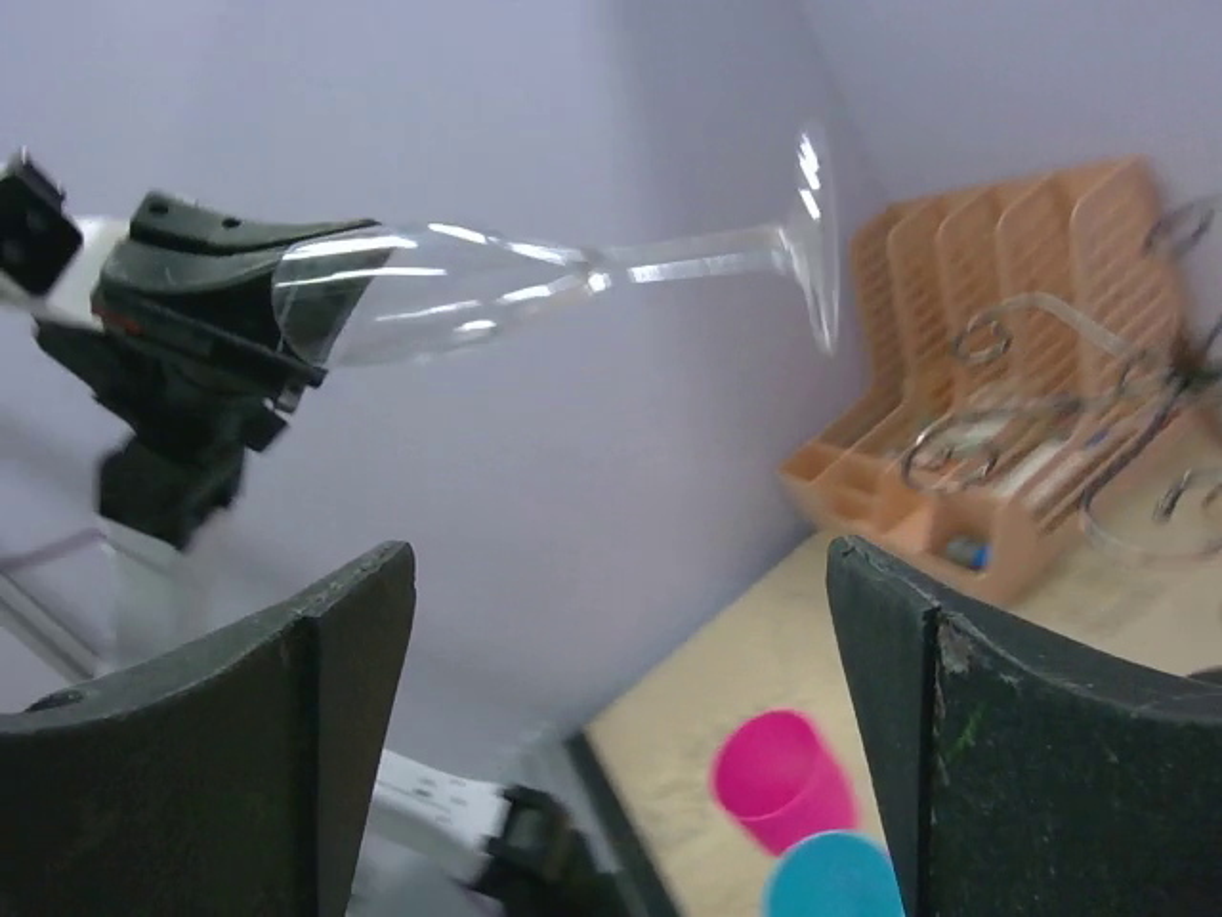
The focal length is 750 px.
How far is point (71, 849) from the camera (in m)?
0.06
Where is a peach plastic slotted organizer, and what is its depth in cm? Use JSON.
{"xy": [1051, 253], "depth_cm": 74.0}
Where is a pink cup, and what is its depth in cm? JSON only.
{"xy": [808, 803], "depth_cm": 46.3}
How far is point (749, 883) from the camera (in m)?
0.62
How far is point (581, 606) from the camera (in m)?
0.94
